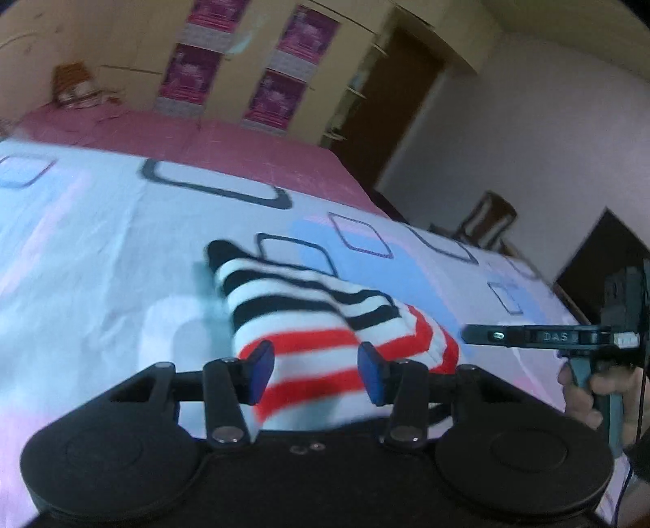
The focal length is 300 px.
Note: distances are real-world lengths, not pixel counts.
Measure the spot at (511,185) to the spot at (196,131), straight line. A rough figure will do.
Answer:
~251cm
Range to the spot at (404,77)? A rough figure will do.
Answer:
The depth is 276cm.
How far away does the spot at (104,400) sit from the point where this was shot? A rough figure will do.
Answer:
Maybe 6cm.
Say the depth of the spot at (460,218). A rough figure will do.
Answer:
The depth is 268cm.
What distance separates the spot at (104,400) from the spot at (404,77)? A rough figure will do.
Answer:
Roughly 365cm in a straight line.
